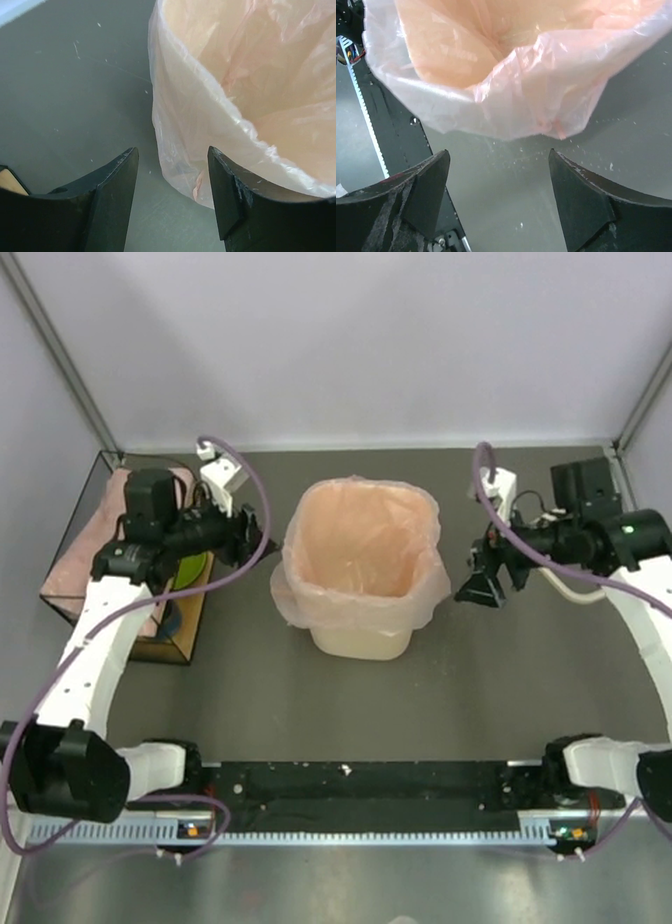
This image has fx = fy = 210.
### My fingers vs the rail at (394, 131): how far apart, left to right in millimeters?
248 mm left.

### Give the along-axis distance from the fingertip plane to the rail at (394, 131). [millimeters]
215 mm.

